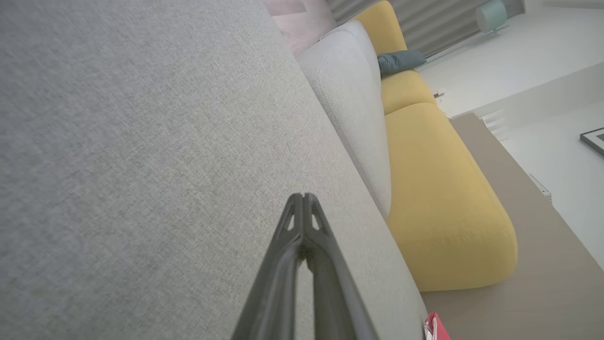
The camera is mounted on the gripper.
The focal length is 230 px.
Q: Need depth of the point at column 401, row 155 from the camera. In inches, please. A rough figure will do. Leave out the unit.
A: 45
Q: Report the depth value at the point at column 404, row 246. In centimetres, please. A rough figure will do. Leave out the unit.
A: 76
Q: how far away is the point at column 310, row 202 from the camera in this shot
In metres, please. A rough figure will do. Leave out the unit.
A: 0.10
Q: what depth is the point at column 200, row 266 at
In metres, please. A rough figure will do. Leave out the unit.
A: 0.14
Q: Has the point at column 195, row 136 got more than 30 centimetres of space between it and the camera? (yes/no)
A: No.
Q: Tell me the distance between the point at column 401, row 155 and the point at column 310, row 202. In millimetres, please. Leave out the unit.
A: 1158
